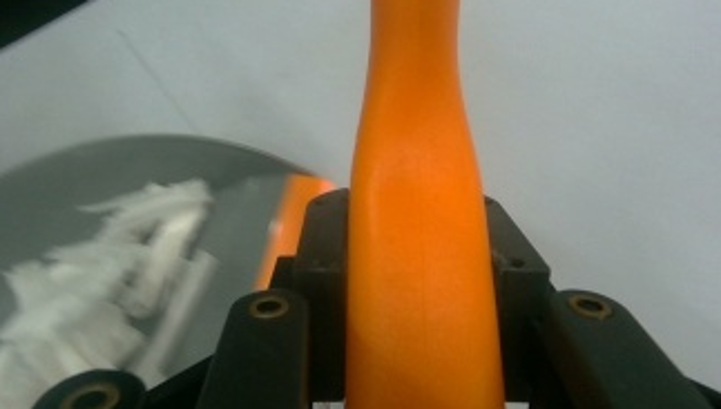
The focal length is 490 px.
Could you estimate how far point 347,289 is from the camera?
79 millimetres

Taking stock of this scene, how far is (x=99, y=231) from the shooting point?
0.192m

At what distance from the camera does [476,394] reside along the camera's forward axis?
2.65 inches

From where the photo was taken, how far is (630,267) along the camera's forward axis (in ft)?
0.503

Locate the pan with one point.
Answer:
(108, 175)

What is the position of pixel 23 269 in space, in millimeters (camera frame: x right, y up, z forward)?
(-133, -26, 189)

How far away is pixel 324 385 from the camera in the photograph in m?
0.078

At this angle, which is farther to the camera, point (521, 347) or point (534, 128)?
point (534, 128)

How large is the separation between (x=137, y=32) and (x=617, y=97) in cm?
25.1

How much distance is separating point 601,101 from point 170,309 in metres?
0.181

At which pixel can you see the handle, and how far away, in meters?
(418, 213), 0.078 meters

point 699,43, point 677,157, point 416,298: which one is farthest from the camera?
point 699,43

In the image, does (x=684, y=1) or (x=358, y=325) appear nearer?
(x=358, y=325)

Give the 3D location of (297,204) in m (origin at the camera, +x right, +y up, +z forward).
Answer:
(-0.024, 0.000, 0.187)

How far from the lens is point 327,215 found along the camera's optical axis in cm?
9.7

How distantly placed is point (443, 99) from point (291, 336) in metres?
0.049

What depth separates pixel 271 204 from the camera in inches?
7.49

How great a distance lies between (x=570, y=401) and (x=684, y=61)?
0.587 ft

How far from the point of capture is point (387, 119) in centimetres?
8.6
